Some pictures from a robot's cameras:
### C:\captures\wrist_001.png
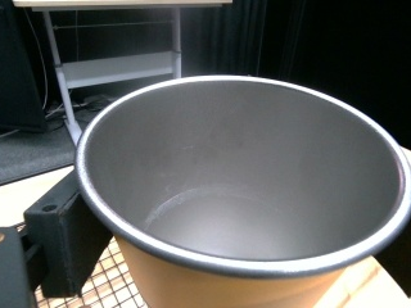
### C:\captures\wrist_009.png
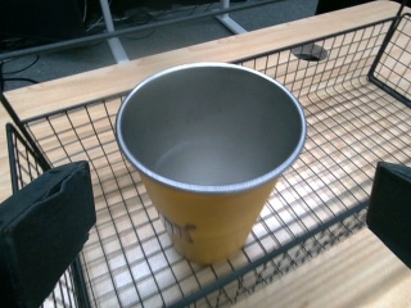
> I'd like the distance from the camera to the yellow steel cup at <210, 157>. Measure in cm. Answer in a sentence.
Its depth is about 18 cm.
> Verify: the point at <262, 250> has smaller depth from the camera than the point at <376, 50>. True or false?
True.
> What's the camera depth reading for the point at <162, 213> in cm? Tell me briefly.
15 cm.
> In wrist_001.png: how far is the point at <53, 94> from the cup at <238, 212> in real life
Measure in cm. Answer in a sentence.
I get 208 cm.
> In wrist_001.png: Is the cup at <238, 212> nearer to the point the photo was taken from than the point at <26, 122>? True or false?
True.
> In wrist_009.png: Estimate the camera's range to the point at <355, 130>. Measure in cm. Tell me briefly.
Estimated at 28 cm.
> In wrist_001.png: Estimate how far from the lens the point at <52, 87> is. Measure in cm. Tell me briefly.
Somewhere near 183 cm.
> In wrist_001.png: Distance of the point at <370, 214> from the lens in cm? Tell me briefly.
Maybe 7 cm.
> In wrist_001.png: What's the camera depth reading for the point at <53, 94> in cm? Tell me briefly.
186 cm, roughly.
